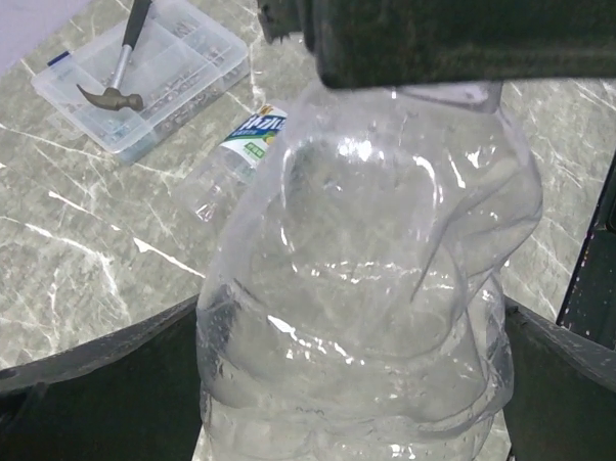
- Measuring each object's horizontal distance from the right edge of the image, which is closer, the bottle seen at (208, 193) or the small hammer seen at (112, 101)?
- The bottle.
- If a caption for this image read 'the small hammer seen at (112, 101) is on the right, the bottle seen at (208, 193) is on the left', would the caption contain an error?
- Yes.
